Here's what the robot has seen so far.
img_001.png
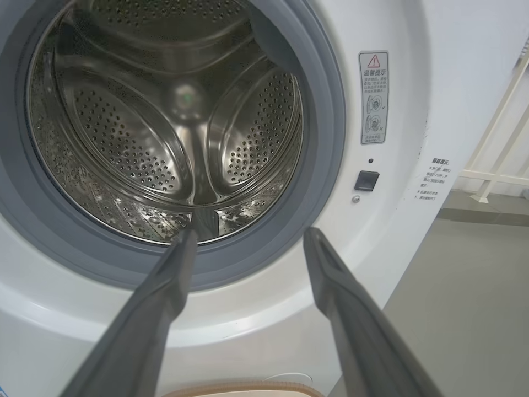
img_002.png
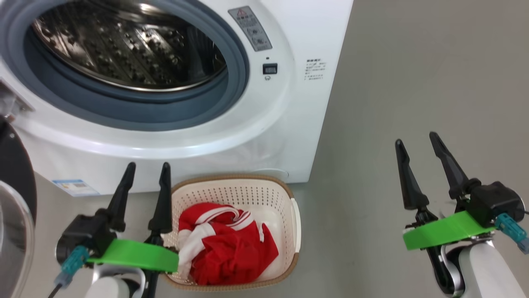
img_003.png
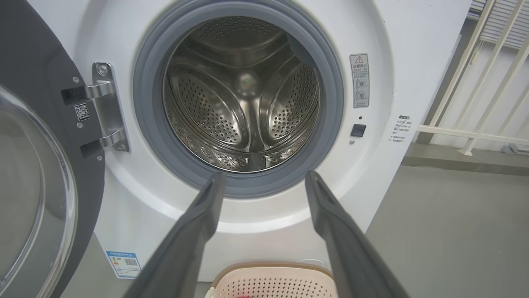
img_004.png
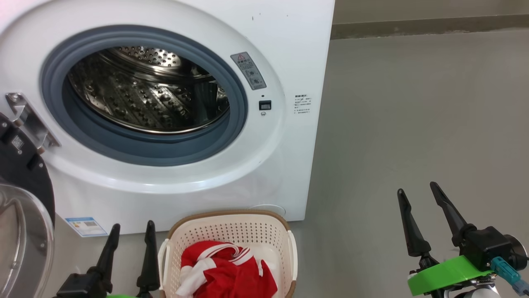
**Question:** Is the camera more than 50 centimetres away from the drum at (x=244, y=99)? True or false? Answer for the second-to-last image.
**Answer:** True

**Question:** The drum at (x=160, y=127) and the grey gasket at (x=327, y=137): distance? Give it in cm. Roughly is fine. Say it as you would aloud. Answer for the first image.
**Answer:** Forty-four centimetres

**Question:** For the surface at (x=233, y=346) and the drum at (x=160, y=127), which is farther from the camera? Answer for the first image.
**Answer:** The drum at (x=160, y=127)

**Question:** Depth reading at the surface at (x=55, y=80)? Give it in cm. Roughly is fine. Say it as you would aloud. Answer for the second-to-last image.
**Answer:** Twenty-two centimetres

